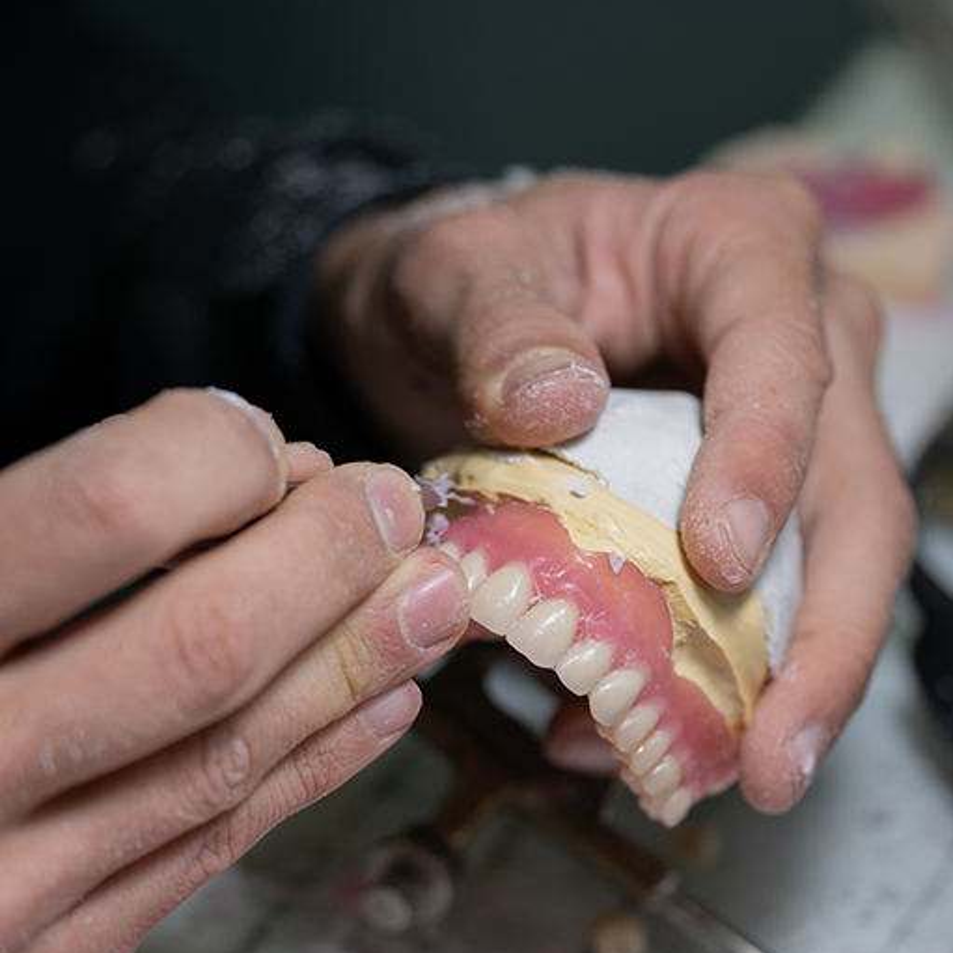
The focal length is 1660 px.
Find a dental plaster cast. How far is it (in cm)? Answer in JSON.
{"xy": [620, 590], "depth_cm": 23.3}
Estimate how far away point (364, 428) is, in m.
0.342
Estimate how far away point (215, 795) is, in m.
0.209
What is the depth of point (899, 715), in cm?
31.6
